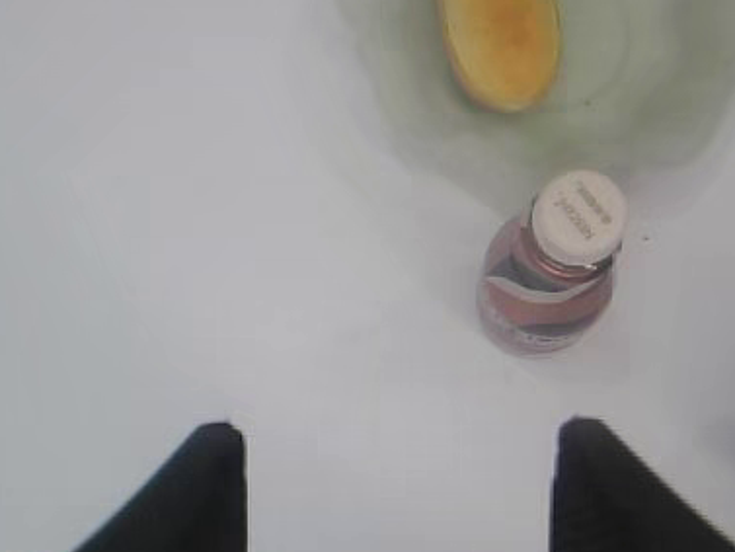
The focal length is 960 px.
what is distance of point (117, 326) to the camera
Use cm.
50.1cm
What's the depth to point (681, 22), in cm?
50.7cm
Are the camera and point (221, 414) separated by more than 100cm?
no
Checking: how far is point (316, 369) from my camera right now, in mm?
489mm
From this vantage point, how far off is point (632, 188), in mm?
501mm
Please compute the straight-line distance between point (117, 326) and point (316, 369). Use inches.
4.2in
